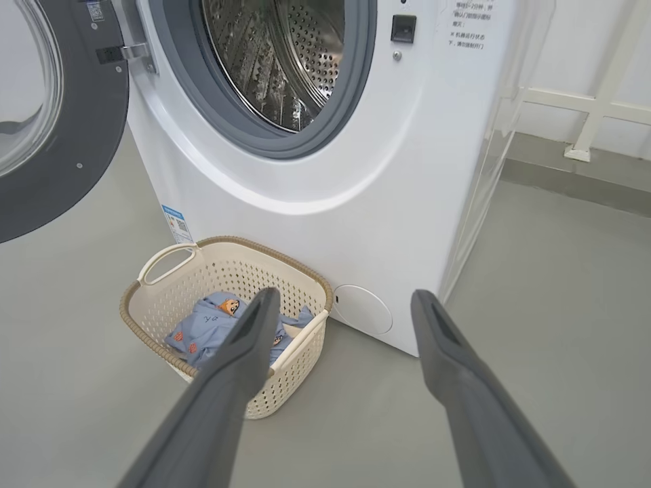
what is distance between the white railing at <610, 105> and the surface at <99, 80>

about 114.1 cm

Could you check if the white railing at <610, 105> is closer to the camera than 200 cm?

yes

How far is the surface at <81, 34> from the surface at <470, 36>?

about 45.1 cm

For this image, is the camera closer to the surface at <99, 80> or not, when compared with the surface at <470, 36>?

no

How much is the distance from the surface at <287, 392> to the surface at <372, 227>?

about 25.1 cm

